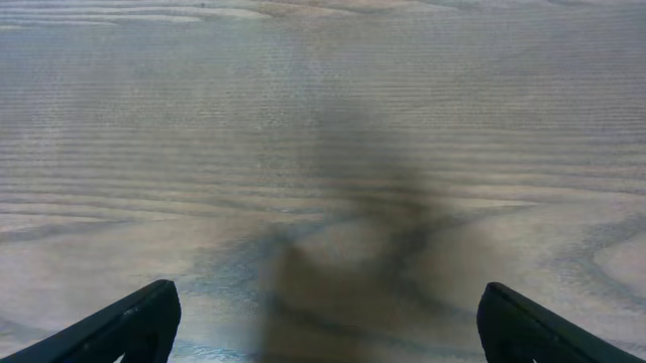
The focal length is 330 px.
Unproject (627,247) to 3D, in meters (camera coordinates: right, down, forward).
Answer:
(0.174, 0.038, 0.188)

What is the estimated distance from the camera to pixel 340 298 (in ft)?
0.590

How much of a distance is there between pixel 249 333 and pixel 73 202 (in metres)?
0.144

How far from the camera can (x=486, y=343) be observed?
9.2 centimetres

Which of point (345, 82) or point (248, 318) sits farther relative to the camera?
point (345, 82)

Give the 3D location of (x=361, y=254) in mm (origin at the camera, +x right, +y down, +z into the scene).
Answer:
(21, 42, 190)

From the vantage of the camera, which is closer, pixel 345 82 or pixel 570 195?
pixel 570 195

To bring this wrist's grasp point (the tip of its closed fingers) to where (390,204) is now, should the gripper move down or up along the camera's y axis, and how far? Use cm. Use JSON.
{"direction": "up", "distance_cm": 2.0}

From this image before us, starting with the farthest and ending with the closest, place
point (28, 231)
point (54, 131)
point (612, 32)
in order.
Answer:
point (612, 32)
point (54, 131)
point (28, 231)

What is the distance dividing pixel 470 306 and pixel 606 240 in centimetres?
9.2

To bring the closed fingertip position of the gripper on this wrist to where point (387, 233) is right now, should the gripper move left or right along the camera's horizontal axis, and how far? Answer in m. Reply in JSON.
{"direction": "right", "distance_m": 0.037}

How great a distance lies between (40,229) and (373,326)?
20.9 cm

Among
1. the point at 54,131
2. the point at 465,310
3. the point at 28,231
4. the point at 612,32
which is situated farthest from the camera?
the point at 612,32

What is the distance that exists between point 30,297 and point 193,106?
0.151 meters

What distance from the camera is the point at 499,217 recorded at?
0.198 m

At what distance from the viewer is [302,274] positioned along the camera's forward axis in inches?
7.32

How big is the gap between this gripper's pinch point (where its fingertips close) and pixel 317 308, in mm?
90

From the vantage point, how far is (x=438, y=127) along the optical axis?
22.6 centimetres

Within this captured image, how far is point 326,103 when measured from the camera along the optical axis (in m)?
0.237

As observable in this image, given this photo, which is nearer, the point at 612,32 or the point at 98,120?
the point at 98,120

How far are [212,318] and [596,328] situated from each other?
0.203 meters

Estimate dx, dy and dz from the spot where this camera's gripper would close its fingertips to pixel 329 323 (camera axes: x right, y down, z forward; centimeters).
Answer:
(0.3, 4.2, 8.0)

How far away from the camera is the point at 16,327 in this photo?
0.177 metres

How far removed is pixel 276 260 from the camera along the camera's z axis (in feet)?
0.623

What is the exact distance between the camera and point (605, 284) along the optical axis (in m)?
0.179

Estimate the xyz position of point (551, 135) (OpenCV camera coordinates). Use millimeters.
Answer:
(154, -32, 221)

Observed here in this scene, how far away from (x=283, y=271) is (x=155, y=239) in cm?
8.1
